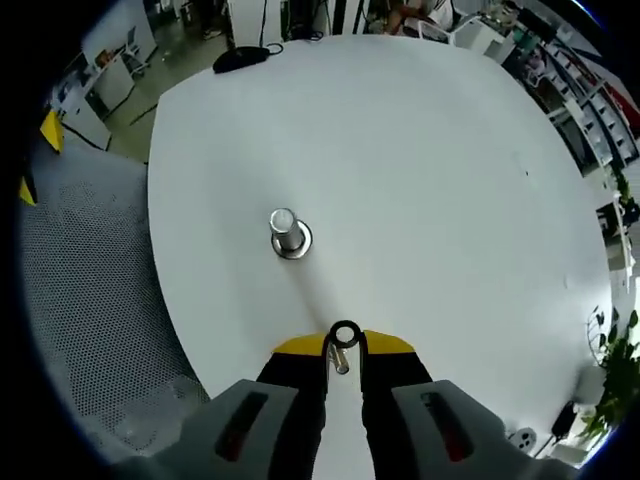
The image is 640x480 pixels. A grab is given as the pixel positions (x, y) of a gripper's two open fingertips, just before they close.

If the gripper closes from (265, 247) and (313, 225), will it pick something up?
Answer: Yes

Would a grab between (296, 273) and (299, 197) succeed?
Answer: Yes

